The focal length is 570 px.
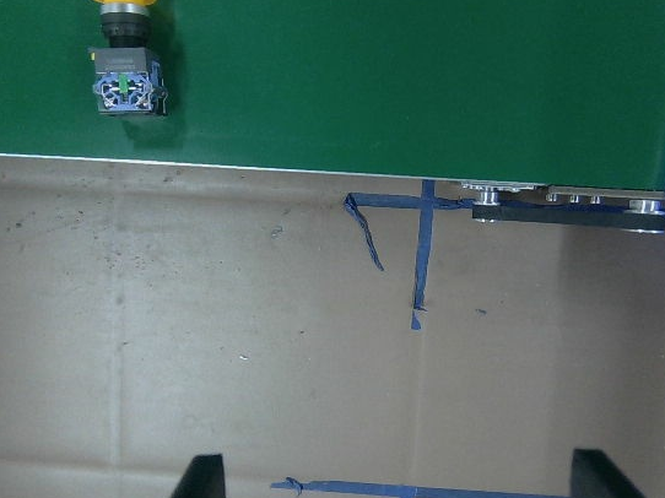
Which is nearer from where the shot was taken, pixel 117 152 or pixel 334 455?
pixel 117 152

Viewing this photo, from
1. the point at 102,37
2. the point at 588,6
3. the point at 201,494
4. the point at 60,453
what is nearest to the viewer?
the point at 201,494

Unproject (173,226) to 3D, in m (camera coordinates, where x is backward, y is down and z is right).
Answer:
(-0.467, -0.018, -0.128)

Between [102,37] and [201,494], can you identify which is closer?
[201,494]

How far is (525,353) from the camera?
1.490 ft

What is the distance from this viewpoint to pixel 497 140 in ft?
1.22

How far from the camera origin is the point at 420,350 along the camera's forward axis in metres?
0.46

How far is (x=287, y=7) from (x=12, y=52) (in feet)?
0.62

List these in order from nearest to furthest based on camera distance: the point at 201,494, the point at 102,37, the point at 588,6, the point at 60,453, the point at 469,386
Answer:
the point at 201,494
the point at 588,6
the point at 102,37
the point at 469,386
the point at 60,453

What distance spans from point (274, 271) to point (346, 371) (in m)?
0.10

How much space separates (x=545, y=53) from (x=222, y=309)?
1.003ft

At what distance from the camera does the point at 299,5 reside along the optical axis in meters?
0.38

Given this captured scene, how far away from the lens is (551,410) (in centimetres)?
45.7

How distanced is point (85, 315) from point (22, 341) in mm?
60

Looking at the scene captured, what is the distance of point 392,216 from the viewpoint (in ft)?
1.49

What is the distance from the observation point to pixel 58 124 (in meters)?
0.40

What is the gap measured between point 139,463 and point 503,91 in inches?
16.28

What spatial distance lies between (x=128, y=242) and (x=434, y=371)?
27.1 cm

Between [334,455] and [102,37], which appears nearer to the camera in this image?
[102,37]

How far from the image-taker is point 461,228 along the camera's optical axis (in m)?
0.45

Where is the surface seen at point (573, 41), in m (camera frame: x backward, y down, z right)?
(-0.364, -0.134, 0.155)

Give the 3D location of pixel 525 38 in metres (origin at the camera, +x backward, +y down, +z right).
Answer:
(-0.366, -0.136, 0.125)

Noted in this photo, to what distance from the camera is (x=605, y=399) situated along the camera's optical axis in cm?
45.2
